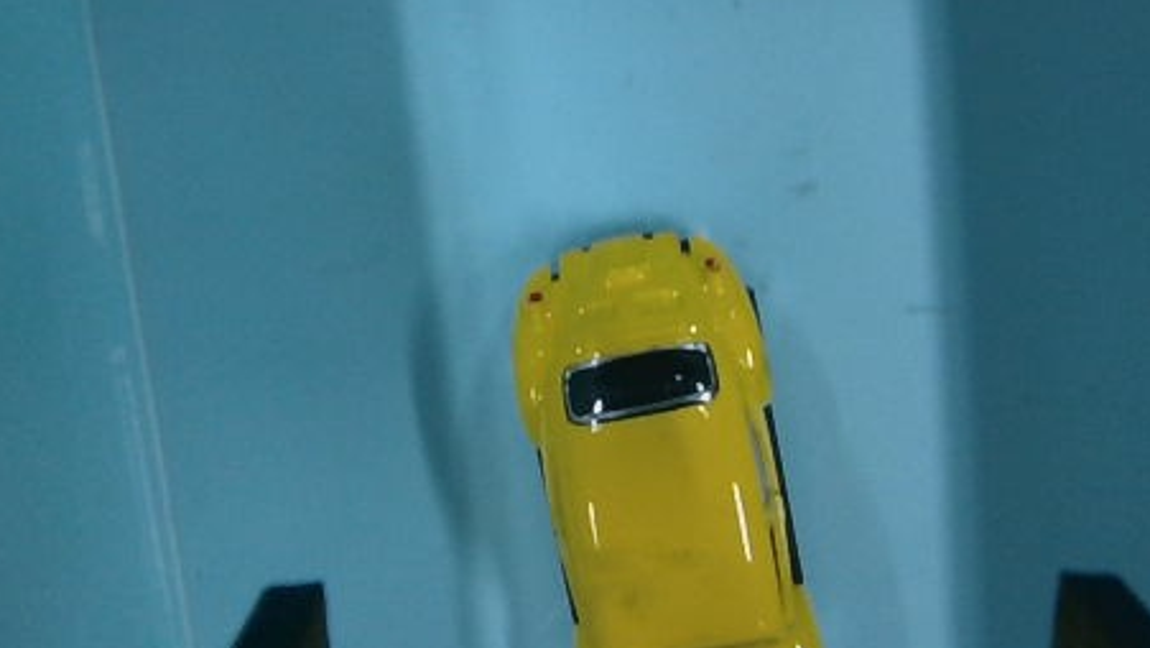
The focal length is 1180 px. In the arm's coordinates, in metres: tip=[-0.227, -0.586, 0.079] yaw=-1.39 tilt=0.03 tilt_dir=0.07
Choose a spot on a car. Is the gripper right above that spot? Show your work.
Car: at (638, 355)
Spot straight below the gripper: (668, 503)
Error right in the image: about -0.004 m
Error up in the image: about 0.025 m
Image right, in the arm's axes = (cos(yaw), sin(yaw)) = (cos(-1.39), sin(-1.39)) = (0.180, -0.984)
Image up, in the arm's axes = (-sin(yaw), cos(yaw)) = (0.984, 0.180)
Move = error right * image right + error up * image up = -0.004 * (0.180, -0.984) + 0.025 * (0.984, 0.180) = (0.024, 0.008) m
Goal = tip + move = (-0.227, -0.586) + (0.024, 0.008) = (-0.203, -0.578) m
Distance to move = sqrt(0.024^2 + 0.008^2) = 0.025 m
Lined up (within 0.02 m)? 0.025 >= 0.02, so no
